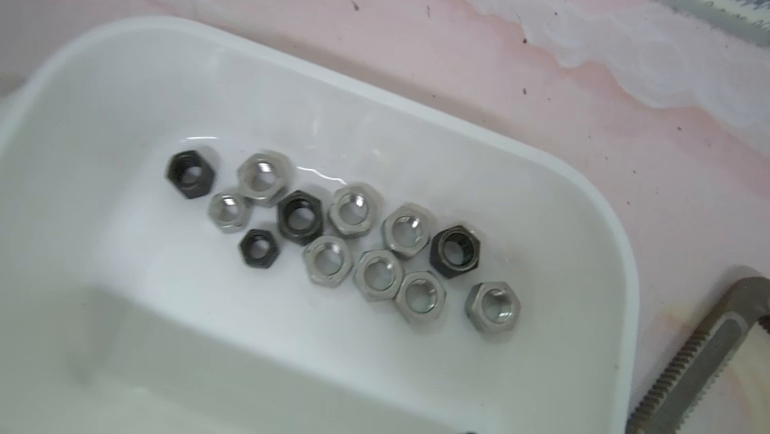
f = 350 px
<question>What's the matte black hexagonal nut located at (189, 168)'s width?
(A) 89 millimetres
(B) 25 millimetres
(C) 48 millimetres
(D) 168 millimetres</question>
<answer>B</answer>
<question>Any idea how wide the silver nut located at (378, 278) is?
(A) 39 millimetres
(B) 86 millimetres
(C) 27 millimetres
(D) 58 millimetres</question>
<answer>C</answer>
